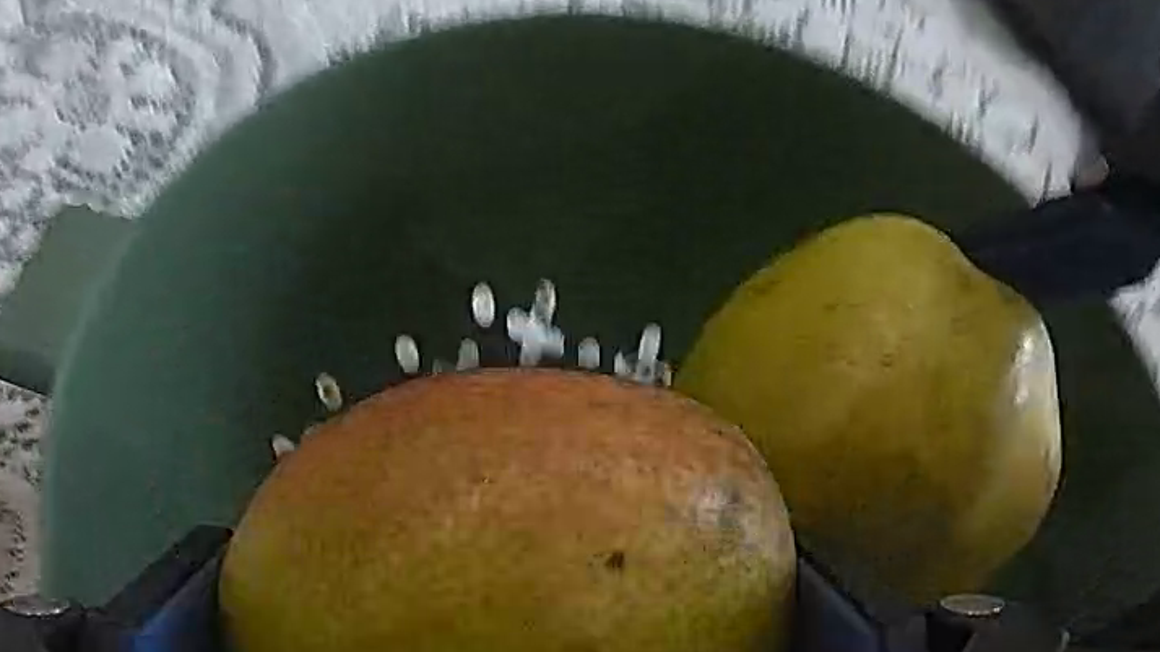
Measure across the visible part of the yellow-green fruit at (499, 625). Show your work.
True span ≈ 5.9 cm
Edge pixels: (228, 625), (785, 625)
Span in pixels = 785 - 228 = 557 px
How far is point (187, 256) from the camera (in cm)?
20.1
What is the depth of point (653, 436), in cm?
12.5
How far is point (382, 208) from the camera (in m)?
0.240
